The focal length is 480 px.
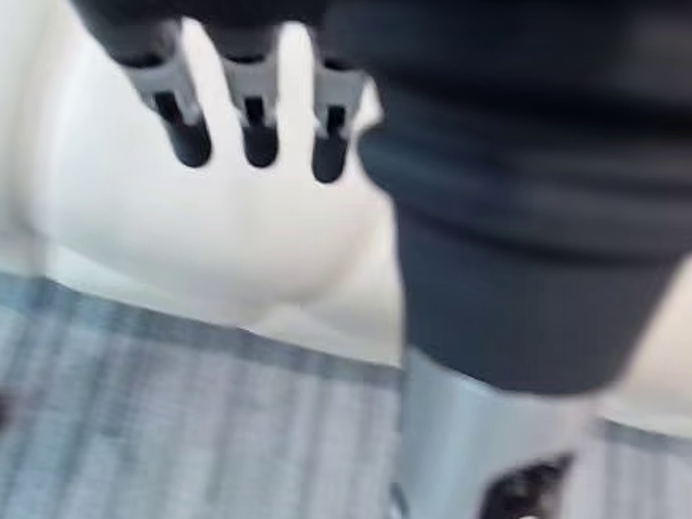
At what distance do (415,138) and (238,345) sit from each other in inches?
22.15

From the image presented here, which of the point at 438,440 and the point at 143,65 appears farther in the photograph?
the point at 143,65

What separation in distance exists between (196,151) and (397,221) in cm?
10.7

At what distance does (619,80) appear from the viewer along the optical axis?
52mm

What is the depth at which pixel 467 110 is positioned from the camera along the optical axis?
0.192 feet

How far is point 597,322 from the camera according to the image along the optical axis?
72mm

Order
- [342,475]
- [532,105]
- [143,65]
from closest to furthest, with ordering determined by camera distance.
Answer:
[532,105], [143,65], [342,475]

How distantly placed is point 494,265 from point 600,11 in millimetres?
32

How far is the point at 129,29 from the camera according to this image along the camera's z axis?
8.0cm

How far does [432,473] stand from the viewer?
0.097 metres

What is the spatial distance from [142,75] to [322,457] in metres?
0.577

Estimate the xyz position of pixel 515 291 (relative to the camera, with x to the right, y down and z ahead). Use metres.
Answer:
(0.024, 0.005, 0.071)

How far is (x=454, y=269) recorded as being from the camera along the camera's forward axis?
2.85 inches

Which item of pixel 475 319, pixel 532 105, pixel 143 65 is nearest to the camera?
pixel 532 105

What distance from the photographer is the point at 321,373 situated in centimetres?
63.7

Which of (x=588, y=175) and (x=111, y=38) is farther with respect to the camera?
(x=111, y=38)

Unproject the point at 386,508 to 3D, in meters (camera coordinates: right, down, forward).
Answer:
(0.052, 0.331, 0.637)

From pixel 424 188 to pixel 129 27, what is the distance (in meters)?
0.057

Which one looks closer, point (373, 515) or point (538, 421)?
point (538, 421)

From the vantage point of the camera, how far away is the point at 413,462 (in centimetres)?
9.9

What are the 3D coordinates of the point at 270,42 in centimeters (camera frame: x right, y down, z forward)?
(-1.6, -4.5, 10.0)

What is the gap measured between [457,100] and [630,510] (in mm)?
1029

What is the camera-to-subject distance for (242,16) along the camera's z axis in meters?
0.070
